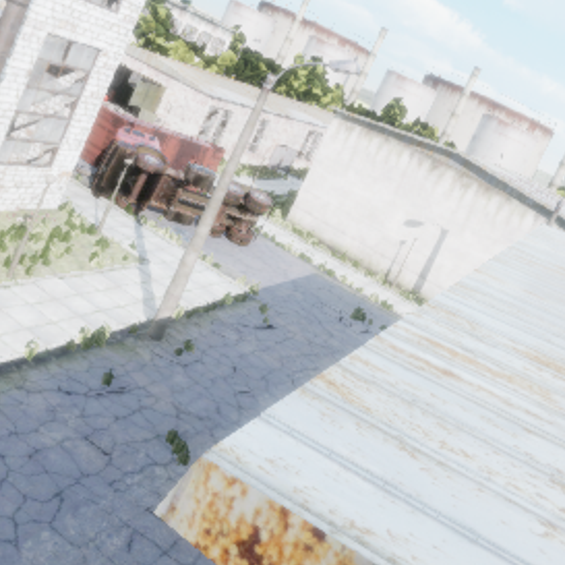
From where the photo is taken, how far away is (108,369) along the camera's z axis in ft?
62.4

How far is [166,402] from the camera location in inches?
745

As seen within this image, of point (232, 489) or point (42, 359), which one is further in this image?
point (42, 359)

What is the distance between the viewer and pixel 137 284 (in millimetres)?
24731

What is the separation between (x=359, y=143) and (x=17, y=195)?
69.3 ft

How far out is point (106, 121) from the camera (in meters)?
35.1

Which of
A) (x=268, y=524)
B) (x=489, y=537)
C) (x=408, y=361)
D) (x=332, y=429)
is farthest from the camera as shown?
(x=408, y=361)

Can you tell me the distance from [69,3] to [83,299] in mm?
10203

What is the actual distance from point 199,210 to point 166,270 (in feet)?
24.1

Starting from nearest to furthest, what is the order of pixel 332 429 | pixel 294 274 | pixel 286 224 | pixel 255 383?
pixel 332 429
pixel 255 383
pixel 294 274
pixel 286 224

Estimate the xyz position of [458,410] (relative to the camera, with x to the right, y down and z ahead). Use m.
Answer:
(0.93, 0.64, 3.59)

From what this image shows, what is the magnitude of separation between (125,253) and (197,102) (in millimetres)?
22094

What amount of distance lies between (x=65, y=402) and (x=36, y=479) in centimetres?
274

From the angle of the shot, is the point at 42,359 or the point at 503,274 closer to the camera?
the point at 503,274

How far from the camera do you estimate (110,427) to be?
55.8ft

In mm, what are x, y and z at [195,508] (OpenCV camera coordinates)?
(-283, 734, 2473)

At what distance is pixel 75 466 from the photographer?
1536 centimetres

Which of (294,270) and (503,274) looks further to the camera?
(294,270)

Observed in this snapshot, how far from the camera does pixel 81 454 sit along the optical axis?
15.8 m

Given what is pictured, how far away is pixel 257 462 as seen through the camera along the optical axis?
251 centimetres

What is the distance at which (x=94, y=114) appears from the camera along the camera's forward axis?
2661 cm

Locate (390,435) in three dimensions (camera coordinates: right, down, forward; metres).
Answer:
(0.48, 0.64, 3.06)

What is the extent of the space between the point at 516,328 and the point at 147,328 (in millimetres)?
17582
